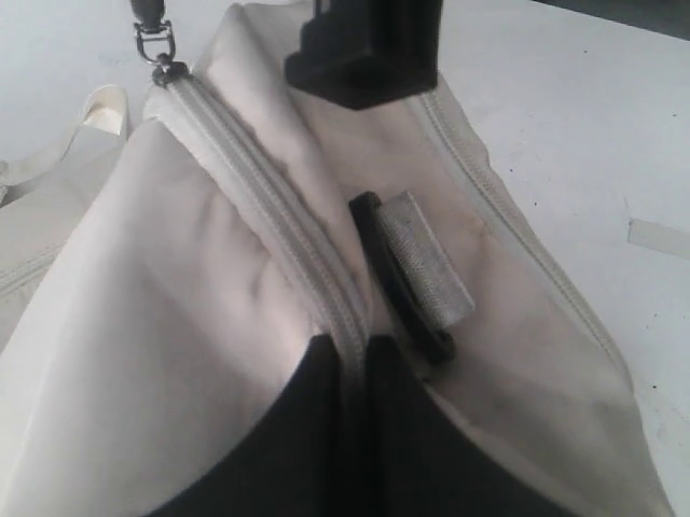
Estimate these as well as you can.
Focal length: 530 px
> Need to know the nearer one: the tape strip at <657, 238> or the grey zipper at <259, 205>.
The grey zipper.
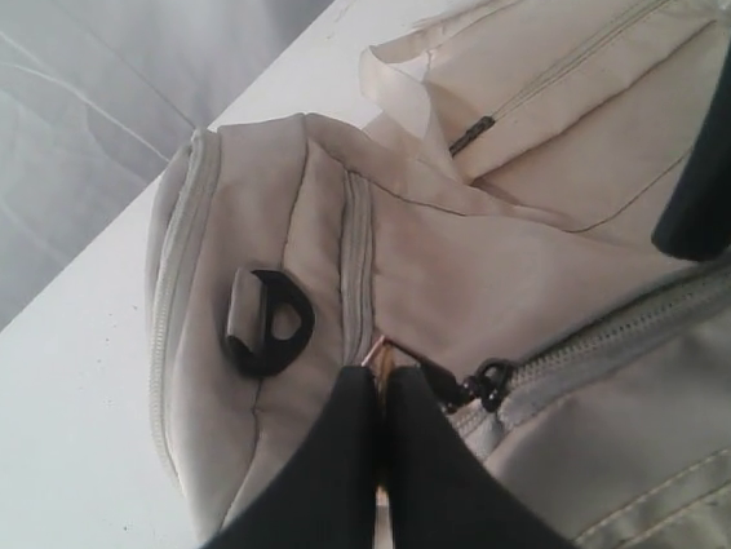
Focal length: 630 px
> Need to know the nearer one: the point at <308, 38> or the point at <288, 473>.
The point at <288, 473>.
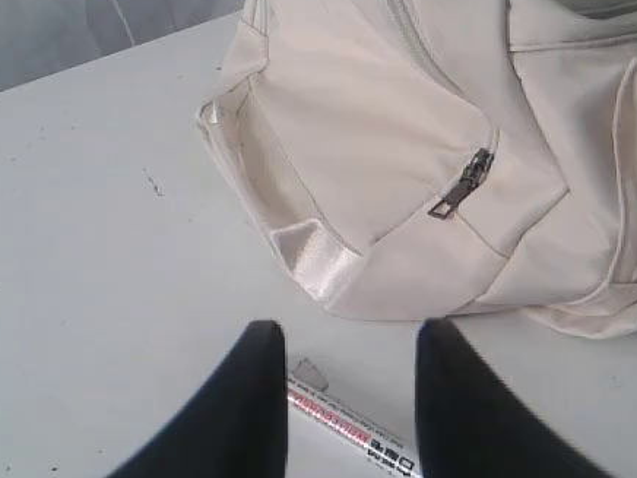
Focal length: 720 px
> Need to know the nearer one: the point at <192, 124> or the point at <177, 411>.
The point at <177, 411>.
